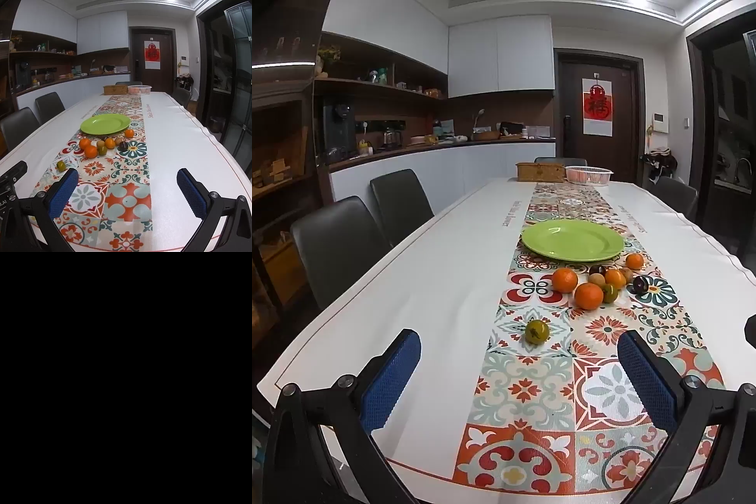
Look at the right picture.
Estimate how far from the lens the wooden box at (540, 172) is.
48 in
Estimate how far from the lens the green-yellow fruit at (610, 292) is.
12 in
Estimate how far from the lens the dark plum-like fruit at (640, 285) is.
13 in
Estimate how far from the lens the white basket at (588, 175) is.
46 in
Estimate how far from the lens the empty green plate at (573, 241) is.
20 in
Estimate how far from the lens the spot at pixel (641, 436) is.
5 in
